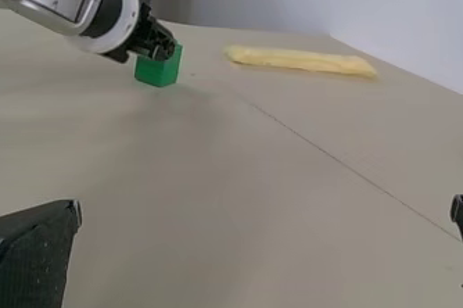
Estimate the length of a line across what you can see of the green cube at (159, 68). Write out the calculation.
True size: about 4.5 cm
Edges: (134, 76), (180, 63)
Apparent size = sqrt((180 - 134)^2 + (76 - 63)^2) = 48 px
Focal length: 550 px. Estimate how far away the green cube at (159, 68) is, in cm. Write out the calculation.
Distance = focal length * true size / apparent size = 550 * 4.5 / 48 = 51.6 cm
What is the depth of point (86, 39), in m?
0.39
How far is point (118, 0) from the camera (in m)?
0.39
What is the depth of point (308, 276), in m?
0.28
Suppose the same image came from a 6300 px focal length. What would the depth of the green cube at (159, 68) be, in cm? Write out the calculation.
Distance = focal length * true size / apparent size = 6300 * 4.5 / 48 = 590.6 cm
